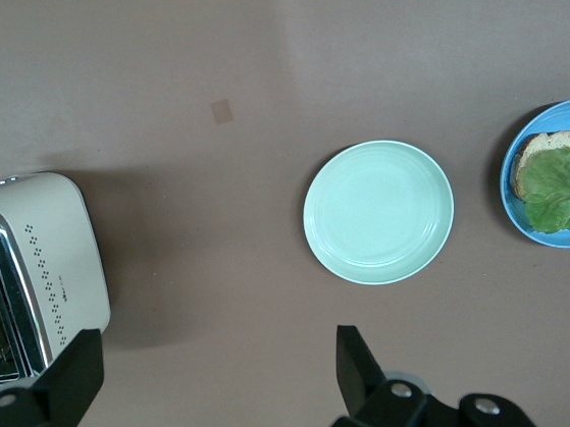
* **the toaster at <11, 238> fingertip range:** 12.1 in
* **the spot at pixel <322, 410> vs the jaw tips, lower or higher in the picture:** Lower
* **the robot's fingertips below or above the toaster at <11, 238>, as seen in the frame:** Below
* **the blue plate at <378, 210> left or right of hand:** Right
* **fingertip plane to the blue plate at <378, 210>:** 14.8 in
